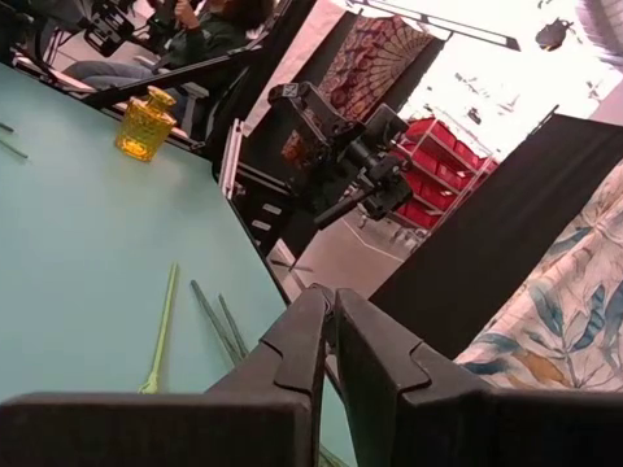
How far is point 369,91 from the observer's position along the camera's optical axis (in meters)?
2.99

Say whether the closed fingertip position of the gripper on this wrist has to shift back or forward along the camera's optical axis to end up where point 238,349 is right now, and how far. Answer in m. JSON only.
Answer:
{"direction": "forward", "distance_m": 0.291}

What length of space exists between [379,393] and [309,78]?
3.72m

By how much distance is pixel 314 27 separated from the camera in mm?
3531

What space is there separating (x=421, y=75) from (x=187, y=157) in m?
2.42

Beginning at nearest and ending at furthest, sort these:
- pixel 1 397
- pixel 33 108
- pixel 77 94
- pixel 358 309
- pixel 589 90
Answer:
pixel 358 309 → pixel 1 397 → pixel 33 108 → pixel 77 94 → pixel 589 90

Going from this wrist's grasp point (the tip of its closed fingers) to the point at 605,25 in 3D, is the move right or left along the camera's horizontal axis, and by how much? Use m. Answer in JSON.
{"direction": "right", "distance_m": 1.769}

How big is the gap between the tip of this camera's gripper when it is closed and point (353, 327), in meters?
0.03

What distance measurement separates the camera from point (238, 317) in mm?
449

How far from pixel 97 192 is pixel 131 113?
181 mm

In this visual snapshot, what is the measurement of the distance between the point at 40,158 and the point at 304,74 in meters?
3.34

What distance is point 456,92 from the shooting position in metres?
3.13

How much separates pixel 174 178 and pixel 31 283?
0.36 metres

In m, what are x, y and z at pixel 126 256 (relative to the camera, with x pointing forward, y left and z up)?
(0.416, 0.187, -0.023)

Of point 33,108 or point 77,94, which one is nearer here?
point 33,108

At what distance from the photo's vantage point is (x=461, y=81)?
3101mm

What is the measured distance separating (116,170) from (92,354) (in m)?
0.33

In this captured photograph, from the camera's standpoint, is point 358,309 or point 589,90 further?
point 589,90

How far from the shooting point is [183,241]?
1.668 feet

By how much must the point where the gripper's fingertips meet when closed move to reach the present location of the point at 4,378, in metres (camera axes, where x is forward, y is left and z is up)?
(0.132, 0.190, -0.067)

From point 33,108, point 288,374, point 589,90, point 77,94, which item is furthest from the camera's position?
point 589,90

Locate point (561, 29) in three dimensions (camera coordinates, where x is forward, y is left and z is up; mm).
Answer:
(2698, -1572, 1288)

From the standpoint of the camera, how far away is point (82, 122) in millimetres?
618

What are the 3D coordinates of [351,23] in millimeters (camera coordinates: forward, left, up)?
(3444, -319, 1709)

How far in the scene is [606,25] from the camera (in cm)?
260.1

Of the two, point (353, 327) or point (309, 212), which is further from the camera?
point (309, 212)

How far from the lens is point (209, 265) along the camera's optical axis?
501 mm
